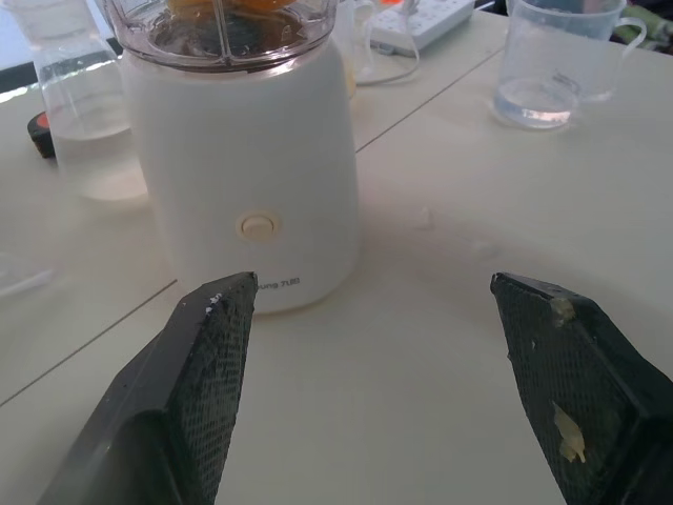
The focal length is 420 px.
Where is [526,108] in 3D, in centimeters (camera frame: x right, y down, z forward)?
(19.6, -14.8, 41.8)

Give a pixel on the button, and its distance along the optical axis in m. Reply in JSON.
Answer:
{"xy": [257, 224], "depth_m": 0.223}

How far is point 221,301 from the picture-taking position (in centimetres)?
7.5

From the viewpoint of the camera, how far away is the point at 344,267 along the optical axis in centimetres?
27.3

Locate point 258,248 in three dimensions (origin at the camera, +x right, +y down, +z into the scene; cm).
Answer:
(-4.2, -0.3, 23.4)

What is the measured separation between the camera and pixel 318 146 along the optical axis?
21.1 cm

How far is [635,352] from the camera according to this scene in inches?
2.48

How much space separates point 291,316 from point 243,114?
0.437ft

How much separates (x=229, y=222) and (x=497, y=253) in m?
0.195

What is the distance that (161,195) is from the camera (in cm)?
23.0

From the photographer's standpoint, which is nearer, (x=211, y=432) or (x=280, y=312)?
(x=211, y=432)

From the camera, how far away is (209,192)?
0.212 meters

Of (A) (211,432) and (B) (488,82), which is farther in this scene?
(B) (488,82)

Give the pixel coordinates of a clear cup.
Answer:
(543,63)

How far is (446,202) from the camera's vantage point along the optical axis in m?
0.344

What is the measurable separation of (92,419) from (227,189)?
16.4cm

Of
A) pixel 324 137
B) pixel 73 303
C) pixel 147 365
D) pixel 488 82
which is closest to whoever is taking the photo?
pixel 147 365

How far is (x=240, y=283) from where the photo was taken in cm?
8.9

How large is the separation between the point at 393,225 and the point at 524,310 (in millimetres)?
245
